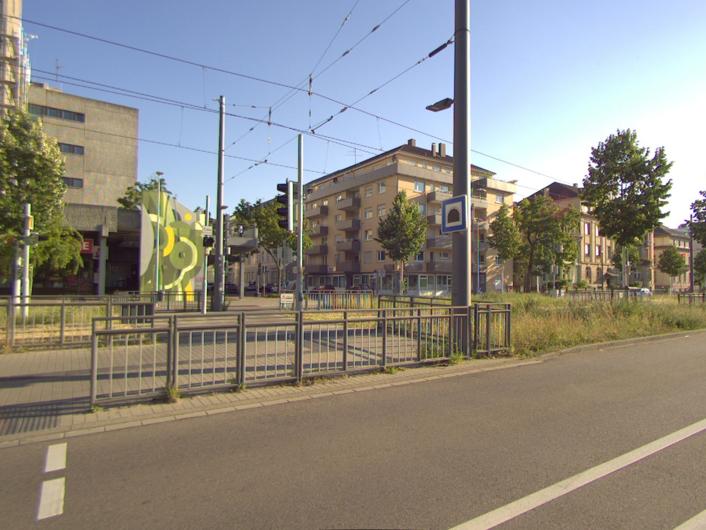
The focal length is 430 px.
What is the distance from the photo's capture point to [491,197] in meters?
58.6

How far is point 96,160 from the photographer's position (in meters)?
50.3

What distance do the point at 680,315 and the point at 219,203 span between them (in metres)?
18.2

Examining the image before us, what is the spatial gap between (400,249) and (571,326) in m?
14.2

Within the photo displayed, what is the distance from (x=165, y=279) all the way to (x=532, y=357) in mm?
32503

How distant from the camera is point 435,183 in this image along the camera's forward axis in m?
55.0

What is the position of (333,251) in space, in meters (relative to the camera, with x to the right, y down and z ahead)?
(-2.72, -1.96, 63.38)

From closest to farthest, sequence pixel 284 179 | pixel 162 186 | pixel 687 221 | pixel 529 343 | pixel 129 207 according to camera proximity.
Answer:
pixel 529 343, pixel 284 179, pixel 687 221, pixel 129 207, pixel 162 186

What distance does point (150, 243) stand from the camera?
34.3m

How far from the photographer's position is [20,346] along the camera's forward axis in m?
7.78

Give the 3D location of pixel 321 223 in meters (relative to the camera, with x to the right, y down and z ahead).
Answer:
(-4.62, -5.85, 64.84)

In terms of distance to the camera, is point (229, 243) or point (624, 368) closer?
point (624, 368)

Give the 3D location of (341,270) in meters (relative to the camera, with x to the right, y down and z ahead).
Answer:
(-1.57, 0.78, 61.80)

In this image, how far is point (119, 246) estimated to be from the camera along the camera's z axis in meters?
47.7

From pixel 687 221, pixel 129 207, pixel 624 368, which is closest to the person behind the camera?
pixel 624 368

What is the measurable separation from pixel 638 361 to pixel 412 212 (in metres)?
17.6

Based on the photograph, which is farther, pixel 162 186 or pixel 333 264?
pixel 333 264

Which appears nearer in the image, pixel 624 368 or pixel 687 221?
pixel 624 368

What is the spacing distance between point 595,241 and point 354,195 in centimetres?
4721

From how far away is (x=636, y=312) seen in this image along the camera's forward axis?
13895mm

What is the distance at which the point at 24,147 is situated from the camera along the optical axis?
14828mm

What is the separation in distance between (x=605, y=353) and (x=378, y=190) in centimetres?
4738

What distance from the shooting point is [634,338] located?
997cm
